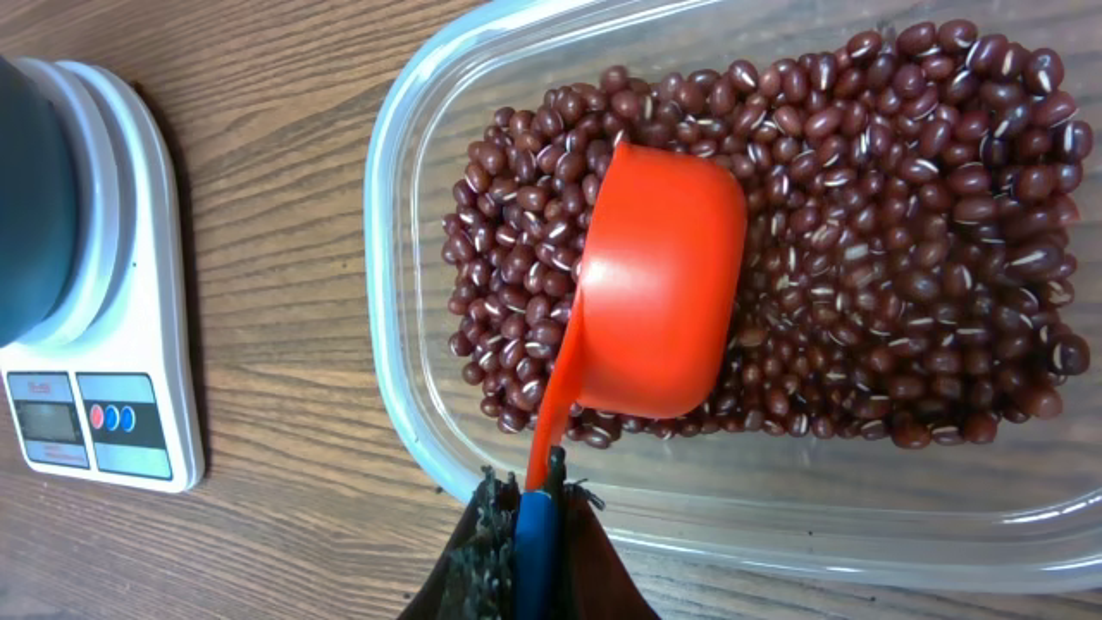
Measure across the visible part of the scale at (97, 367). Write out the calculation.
Real span ≈ 21.2 cm
Opposite edges: (66, 63), (109, 481)
Apparent span = √((109 − 66)² + (481 − 63)²) = 420 px
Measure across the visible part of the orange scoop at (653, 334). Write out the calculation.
Real span ≈ 3.2 cm
Opposite edges: (571, 312), (723, 353)
Apparent span = √((723 − 571)² + (353 − 312)²) = 157 px
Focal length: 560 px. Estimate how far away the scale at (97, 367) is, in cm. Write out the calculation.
Depth = focal length × real span ÷ apparent span = 560 × 21.2 ÷ 420 = 28.3 cm
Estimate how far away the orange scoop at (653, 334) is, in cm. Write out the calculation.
Depth = focal length × real span ÷ apparent span = 560 × 3.2 ÷ 157 = 11.4 cm
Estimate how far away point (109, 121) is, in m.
0.259
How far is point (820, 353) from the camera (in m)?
0.134
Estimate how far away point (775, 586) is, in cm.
17.0
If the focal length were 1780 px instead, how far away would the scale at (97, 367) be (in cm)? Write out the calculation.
Depth = focal length × real span ÷ apparent span = 1780 × 21.2 ÷ 420 = 89.8 cm
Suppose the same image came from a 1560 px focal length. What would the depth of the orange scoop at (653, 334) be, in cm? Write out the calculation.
Depth = focal length × real span ÷ apparent span = 1560 × 3.2 ÷ 157 = 31.8 cm
